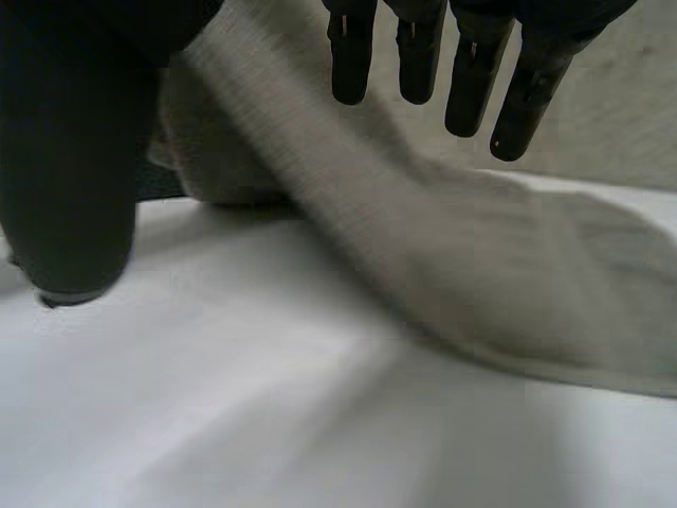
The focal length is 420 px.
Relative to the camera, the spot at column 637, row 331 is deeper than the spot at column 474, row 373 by 3.3 centimeters.
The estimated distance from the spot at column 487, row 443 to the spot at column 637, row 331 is 12.9 centimeters.
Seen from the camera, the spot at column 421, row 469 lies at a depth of 14.0 centimeters.
